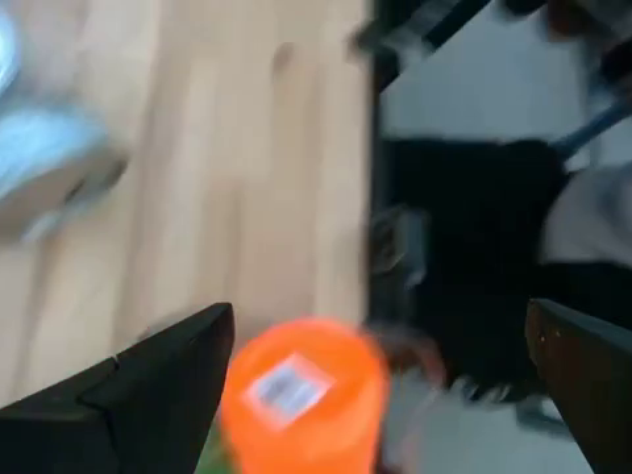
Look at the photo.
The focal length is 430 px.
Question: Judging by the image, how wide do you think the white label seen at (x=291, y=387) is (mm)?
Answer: About 39 mm across.

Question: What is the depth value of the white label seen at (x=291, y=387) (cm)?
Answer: Estimated at 23.8 cm.

